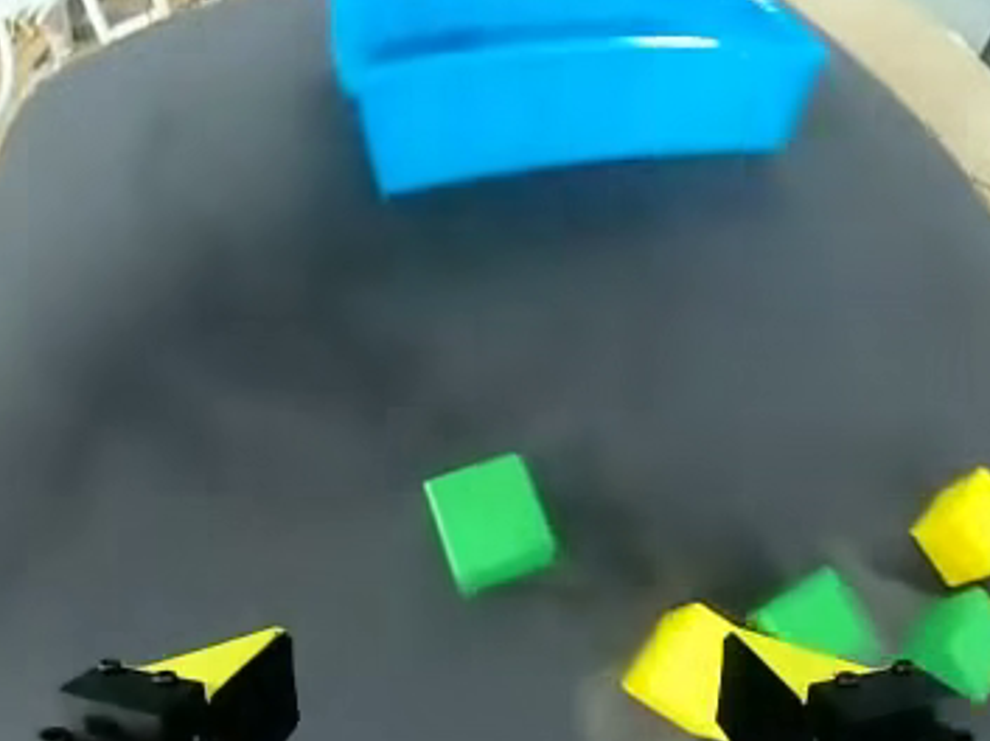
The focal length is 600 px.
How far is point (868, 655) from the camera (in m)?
0.151
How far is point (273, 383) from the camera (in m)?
0.212
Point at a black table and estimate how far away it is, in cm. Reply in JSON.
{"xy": [234, 343], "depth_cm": 21.8}
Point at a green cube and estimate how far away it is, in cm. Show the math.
Pixel: (486, 526)
Opposite edges: (472, 464), (511, 581)
Apparent size = √((511 - 472)² + (581 - 464)²) = 123 px
Physical size ≈ 3.6 cm
Depth = focal length · physical size / apparent size = 600 · 3.6 / 123 = 17.6 cm
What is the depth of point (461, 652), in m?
0.177
